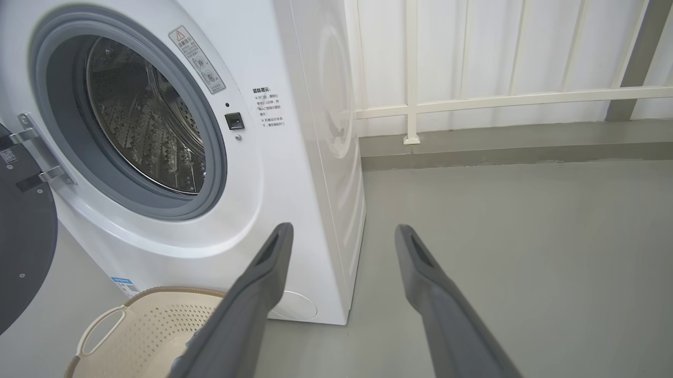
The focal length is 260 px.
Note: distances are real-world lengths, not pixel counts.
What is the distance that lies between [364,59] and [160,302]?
38.46 inches

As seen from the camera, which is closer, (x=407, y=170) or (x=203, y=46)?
(x=203, y=46)

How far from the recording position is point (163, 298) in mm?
544

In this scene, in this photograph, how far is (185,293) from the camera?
20.92 inches

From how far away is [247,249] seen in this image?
446 millimetres

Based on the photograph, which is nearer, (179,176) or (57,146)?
(57,146)

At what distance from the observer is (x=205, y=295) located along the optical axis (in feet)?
1.706

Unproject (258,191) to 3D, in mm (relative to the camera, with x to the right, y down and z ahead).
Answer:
(-116, 6, 384)

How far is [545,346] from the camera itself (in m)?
0.447

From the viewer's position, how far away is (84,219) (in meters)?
0.492

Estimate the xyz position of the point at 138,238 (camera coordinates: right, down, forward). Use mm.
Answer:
(-400, 102, 509)

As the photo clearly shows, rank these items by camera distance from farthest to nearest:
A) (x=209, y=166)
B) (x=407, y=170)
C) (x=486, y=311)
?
1. (x=407, y=170)
2. (x=486, y=311)
3. (x=209, y=166)

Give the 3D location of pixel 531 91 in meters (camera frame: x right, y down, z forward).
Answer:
(0.741, -0.371, 0.971)

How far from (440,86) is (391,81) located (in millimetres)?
192

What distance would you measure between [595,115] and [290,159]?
4.428 feet

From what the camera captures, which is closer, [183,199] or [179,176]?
[183,199]

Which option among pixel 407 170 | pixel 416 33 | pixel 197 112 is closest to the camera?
pixel 197 112

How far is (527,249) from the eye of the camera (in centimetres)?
63.5

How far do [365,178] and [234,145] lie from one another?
0.743 metres

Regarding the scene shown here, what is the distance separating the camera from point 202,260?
1.599 feet

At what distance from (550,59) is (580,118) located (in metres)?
0.330

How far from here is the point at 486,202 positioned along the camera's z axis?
0.809m

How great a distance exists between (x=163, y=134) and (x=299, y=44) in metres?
0.460
